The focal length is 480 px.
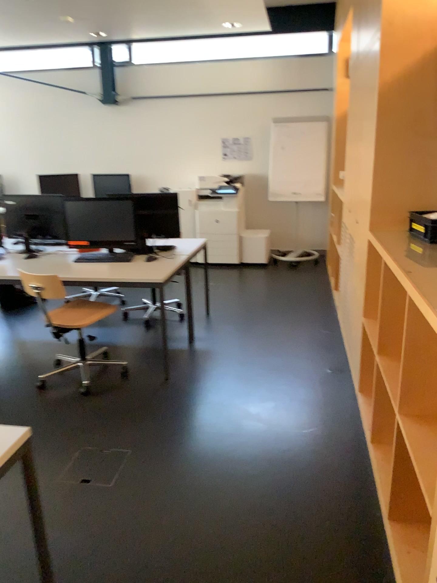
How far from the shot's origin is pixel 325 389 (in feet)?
10.3

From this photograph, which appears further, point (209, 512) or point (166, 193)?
point (166, 193)

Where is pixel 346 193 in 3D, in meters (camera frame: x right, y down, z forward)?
(0.78, -0.56, 2.94)

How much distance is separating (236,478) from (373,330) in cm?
99

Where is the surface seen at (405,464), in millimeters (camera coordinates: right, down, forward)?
(717, 686, 1850)

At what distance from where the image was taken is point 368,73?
2.45 m

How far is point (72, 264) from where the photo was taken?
3.42 metres

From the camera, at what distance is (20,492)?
73.5 inches

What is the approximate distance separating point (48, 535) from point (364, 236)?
2088 millimetres

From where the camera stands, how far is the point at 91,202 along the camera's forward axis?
11.9 feet

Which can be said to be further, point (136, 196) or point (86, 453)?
point (136, 196)

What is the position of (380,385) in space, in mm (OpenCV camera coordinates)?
(657, 403, 1956)

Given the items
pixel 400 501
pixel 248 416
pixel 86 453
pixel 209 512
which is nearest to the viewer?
pixel 400 501

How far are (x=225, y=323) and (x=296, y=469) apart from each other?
2.02 metres

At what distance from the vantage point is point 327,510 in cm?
210

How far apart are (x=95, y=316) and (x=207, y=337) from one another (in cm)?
107

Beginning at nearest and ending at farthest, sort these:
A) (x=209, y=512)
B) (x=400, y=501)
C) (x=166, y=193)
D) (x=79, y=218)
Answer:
(x=400, y=501)
(x=209, y=512)
(x=79, y=218)
(x=166, y=193)

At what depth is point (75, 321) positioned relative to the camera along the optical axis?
320 centimetres

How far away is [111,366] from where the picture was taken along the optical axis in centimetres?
338

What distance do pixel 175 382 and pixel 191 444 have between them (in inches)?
27.7

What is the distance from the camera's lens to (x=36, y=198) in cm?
405

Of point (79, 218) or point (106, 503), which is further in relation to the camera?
point (79, 218)

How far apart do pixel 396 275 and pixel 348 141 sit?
1308 mm
